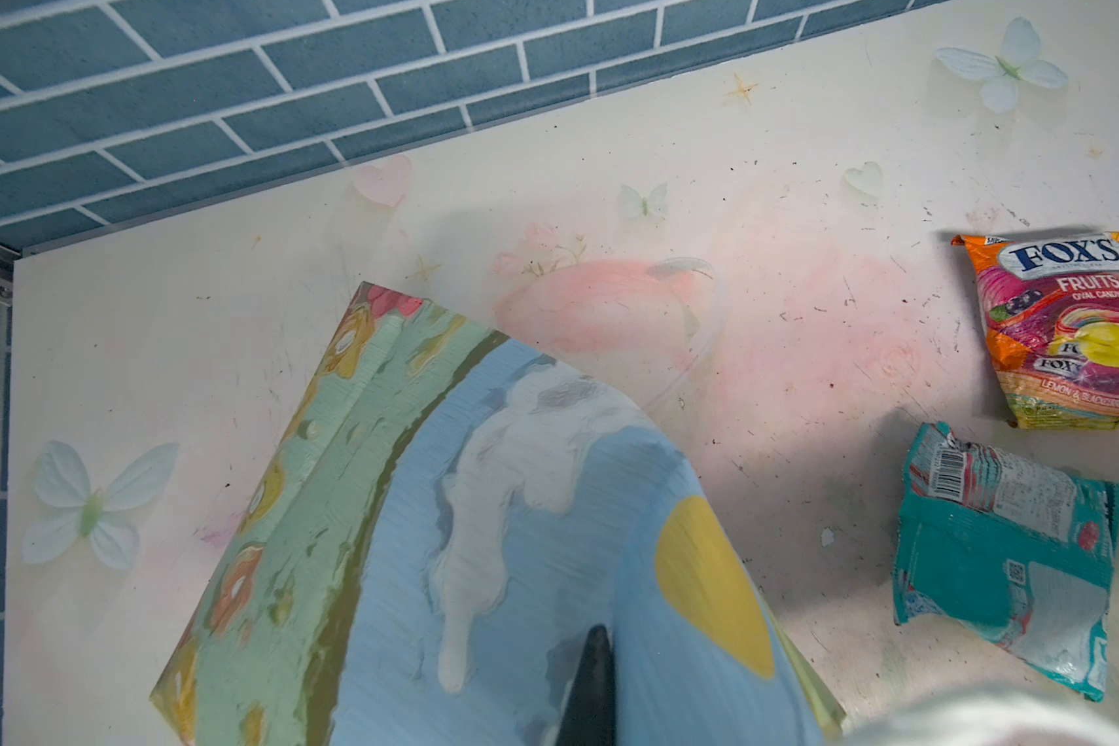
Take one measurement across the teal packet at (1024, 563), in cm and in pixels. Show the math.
Real span ≈ 13.8 cm
Edge pixels: (900, 520), (1109, 593)
Span in the image = √((1109 − 900)² + (593 − 520)²) = 221 px
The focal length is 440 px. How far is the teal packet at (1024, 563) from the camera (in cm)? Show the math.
Distance = focal length × real span / span in the image = 440 × 13.8 / 221 = 27.5 cm
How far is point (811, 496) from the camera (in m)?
0.324
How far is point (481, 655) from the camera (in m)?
0.118
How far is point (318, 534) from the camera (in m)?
0.179
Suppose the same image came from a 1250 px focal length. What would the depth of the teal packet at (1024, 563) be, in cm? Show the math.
Distance = focal length × real span / span in the image = 1250 × 13.8 / 221 = 78.1 cm
